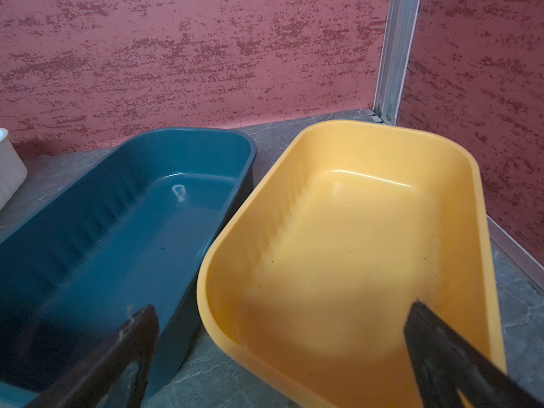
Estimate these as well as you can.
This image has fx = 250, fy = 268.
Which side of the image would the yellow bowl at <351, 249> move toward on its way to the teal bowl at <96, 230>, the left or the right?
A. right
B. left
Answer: B
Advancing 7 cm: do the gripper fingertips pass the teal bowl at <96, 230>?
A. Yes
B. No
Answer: B
